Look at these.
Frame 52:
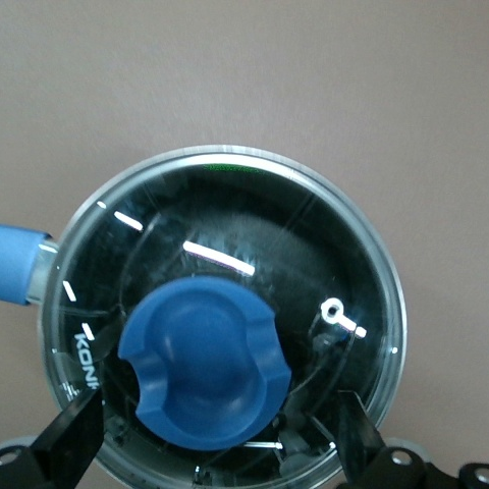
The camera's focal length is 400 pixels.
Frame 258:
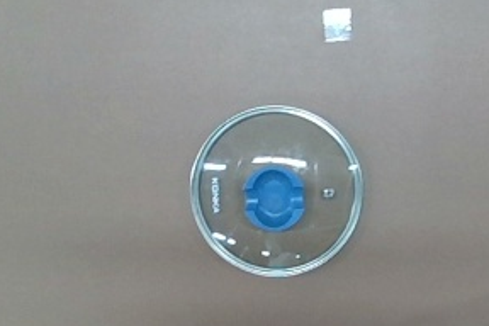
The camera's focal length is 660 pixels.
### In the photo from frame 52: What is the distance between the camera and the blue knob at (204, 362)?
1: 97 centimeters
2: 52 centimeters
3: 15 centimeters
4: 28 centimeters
3

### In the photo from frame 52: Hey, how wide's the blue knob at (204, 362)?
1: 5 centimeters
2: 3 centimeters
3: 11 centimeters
1

